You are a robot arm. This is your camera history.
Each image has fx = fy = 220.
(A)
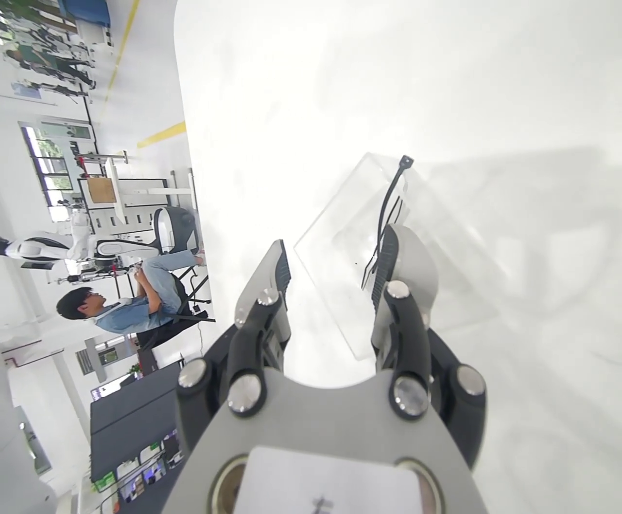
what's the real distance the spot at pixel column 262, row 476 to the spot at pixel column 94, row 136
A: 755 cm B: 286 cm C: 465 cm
A
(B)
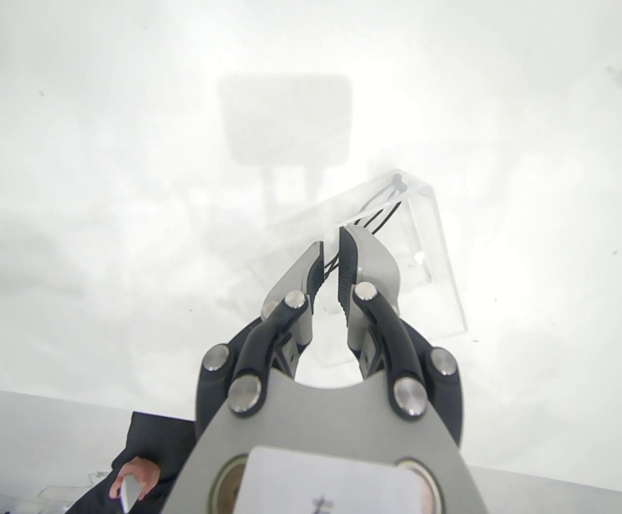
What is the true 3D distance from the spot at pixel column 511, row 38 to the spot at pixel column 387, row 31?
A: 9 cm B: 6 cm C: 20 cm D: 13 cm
B
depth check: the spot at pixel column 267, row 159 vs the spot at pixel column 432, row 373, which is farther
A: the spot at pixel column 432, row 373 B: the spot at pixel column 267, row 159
B
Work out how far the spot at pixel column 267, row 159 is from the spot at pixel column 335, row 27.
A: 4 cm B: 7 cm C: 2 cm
B
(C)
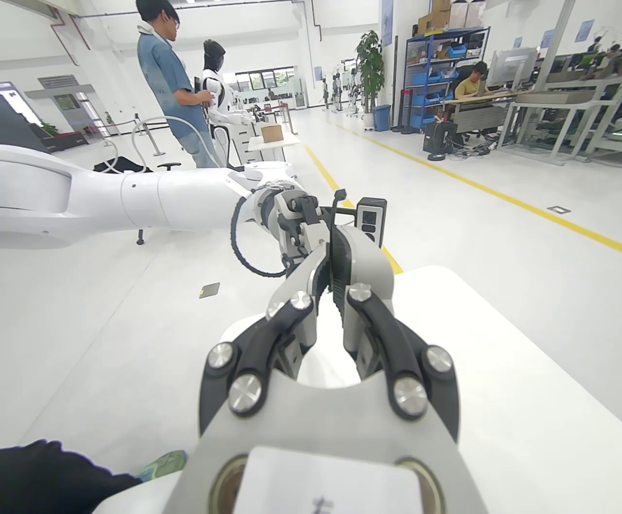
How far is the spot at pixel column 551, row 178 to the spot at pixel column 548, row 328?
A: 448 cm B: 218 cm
B
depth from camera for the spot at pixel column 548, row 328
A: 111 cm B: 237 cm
A
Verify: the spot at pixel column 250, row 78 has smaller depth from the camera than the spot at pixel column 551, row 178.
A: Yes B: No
B
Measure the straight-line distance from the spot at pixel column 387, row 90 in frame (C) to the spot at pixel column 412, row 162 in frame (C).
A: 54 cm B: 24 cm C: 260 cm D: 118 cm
C
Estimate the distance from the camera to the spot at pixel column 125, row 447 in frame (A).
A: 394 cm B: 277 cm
B
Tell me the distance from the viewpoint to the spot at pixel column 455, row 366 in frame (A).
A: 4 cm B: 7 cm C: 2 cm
B
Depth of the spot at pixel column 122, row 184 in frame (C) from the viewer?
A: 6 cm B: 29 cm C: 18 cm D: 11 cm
B
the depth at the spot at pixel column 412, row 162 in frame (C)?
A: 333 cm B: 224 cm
A
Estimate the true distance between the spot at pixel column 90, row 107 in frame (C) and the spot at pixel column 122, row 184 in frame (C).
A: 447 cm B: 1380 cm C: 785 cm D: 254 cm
C
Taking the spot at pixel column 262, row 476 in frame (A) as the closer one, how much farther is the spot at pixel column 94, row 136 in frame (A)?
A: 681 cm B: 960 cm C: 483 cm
C
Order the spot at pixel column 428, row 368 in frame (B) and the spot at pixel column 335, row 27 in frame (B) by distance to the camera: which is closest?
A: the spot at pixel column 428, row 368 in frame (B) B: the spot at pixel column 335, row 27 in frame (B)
A
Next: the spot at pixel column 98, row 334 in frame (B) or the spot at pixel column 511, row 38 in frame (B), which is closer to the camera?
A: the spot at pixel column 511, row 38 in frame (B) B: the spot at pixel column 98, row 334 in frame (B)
A
